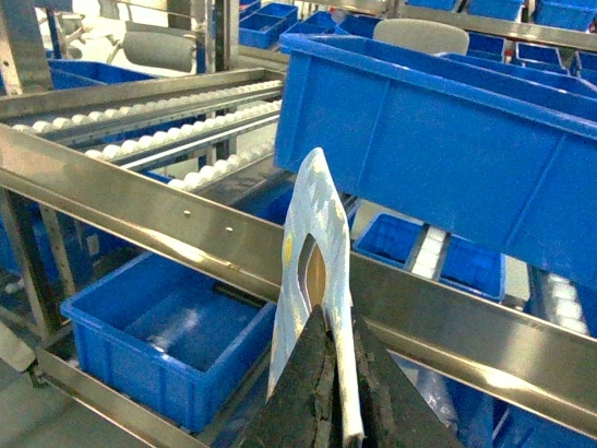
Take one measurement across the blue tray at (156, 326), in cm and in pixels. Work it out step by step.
True size ≈ 37.4 cm
Opposite edges: (87, 288), (244, 374)
Size in the image = √((244 − 87)² + (374 − 288)²) = 179 px
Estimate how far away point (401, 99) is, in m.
0.510
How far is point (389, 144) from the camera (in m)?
0.538
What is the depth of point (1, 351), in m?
1.102
